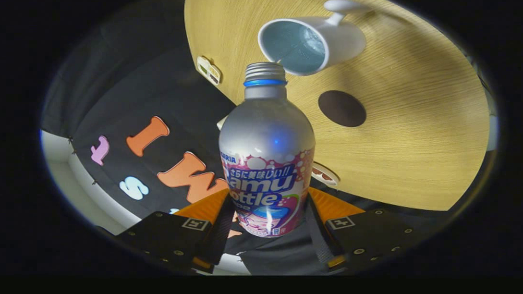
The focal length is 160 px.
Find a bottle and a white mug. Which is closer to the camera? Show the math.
Bottle: pixel (267, 137), depth ≈ 8.2 cm
White mug: pixel (308, 42), depth ≈ 15.2 cm
Compare the depths: 8.2 < 15.2
Answer: bottle
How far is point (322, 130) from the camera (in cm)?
32.9
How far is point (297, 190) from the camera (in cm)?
10.0
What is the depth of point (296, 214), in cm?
11.0
